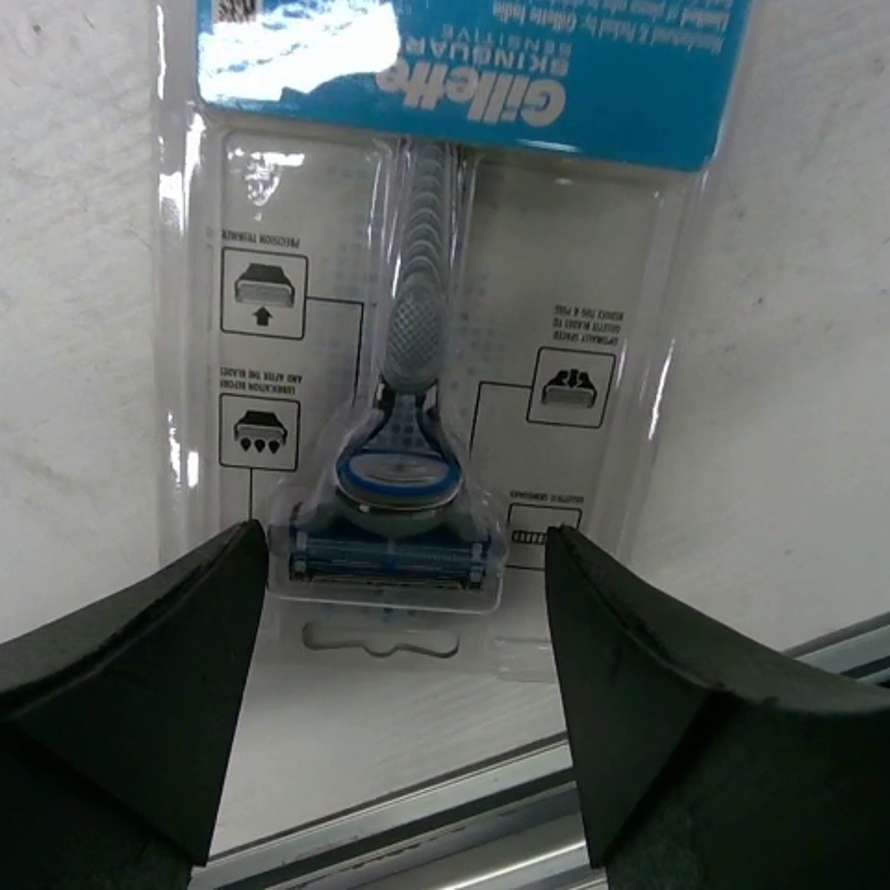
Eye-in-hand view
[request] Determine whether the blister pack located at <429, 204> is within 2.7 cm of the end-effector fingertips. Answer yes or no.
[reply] No.
